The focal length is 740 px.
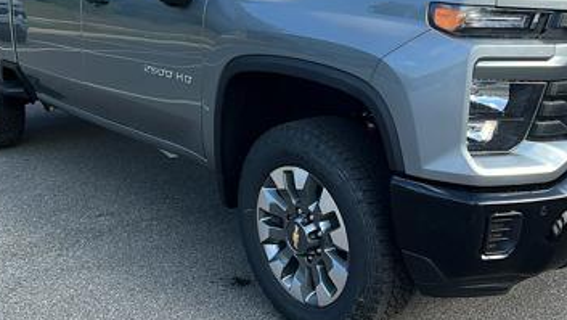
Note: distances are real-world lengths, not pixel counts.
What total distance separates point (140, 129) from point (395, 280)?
182 centimetres

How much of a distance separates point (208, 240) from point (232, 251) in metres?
0.21

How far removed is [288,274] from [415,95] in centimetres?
105

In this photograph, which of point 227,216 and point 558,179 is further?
point 227,216

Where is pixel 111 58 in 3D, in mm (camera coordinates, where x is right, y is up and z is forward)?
(-884, 527, 3918)

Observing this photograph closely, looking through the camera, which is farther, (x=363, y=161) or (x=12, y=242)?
(x=12, y=242)

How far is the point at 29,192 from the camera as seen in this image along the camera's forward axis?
478cm

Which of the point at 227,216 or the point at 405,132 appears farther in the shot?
the point at 227,216

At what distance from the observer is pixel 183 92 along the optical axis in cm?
340

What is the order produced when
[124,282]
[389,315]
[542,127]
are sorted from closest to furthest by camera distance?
[542,127]
[389,315]
[124,282]

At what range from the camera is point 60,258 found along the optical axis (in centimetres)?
376

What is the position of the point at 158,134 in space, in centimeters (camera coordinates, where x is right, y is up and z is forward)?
(-62, 13, 376)

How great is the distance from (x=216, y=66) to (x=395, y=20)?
1005mm

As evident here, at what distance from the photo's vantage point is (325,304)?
2822mm

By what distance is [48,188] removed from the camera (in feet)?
15.9

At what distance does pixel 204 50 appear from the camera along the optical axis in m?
3.18

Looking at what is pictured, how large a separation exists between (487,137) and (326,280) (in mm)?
901

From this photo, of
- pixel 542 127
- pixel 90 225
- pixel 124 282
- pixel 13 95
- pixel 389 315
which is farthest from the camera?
pixel 13 95

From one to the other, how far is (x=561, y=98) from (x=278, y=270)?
1.33 metres

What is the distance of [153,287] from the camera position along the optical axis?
3427 millimetres

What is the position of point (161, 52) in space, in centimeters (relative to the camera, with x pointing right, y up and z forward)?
(-56, 50, 349)

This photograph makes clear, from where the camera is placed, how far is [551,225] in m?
2.29

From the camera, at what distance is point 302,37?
8.70 feet
